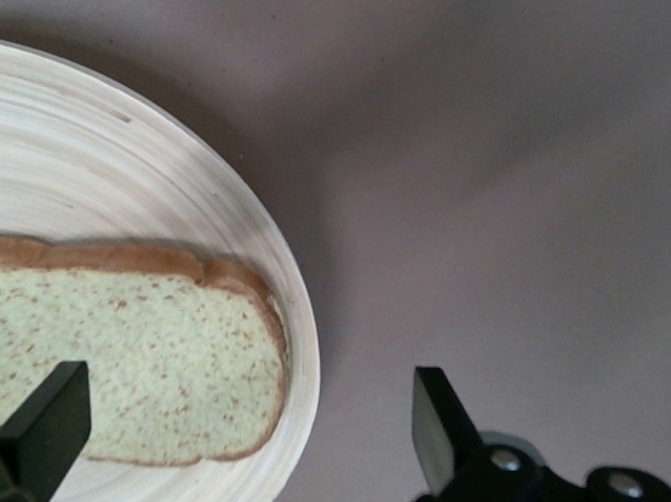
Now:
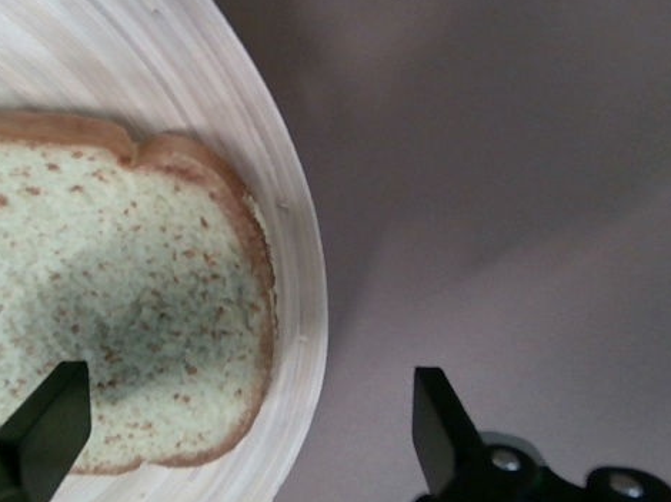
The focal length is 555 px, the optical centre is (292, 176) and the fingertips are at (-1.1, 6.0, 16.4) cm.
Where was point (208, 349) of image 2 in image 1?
[245, 388]
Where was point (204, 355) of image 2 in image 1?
[243, 392]
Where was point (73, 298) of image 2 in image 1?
[163, 359]
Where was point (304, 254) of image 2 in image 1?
[305, 329]
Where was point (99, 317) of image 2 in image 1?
[178, 370]
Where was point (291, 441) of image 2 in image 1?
[297, 444]
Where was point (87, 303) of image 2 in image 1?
[172, 361]
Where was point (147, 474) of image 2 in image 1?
[203, 466]
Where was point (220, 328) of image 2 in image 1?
[253, 376]
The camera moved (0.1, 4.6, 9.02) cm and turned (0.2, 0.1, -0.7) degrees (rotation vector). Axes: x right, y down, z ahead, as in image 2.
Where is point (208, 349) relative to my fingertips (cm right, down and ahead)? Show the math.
Match in image 1: (245, 388)
Lens distortion: small
Corrected for the turn = (245, 388) rotated by (-0.2, -0.1, 0.7) degrees = (241, 390)
Shift in y = 390 − 349 = 41 px
Pixels from centre = 390 − 176 = 214 px
Depth = (focal length × move down − pixels from centre × move ahead) ÷ shift = (555 × 4.6 − 214 × 9.02) ÷ 41 = (2553 − 1930.28) ÷ 41 = 622.72 ÷ 41 = 15.2 cm
Right of the camera = (x − centre x) × depth ÷ focal length = (208 − 292) × 15.2 ÷ 555 = -2.3 cm
Down from the camera = (y − centre y) × depth ÷ focal length = (349 − 176) × 15.2 ÷ 555 = 4.7 cm
From the fingertips = (right, down, depth) − fingertips = (-2.3, 4.7, 15.2) − (-1.1, 6.0, 16.4) = (-1.2, -1.3, -1.2) cm
If I closed now, would that point be between the fingertips? maybe
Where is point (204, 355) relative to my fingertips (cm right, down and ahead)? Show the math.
Match in image 1: (243, 392)
Lens distortion: small
Corrected for the turn = (243, 392) rotated by (-0.2, -0.1, 0.7) degrees = (239, 394)
Shift in y = 394 − 355 = 39 px
Pixels from centre = 394 − 176 = 218 px
Depth = (focal length × move down − pixels from centre × move ahead) ÷ shift = (555 × 4.6 − 218 × 9.02) ÷ 39 = (2553 − 1966.36) ÷ 39 = 586.64 ÷ 39 = 15.0 cm
Right of the camera = (x − centre x) × depth ÷ focal length = (204 − 292) × 15.0 ÷ 555 = -2.4 cm
Down from the camera = (y − centre y) × depth ÷ focal length = (355 − 176) × 15.0 ÷ 555 = 4.8 cm
From the fingertips = (right, down, depth) − fingertips = (-2.4, 4.8, 15.0) − (-1.1, 6.0, 16.4) = (-1.3, -1.2, -1.4) cm
If I closed now, would that point be between the fingertips? maybe
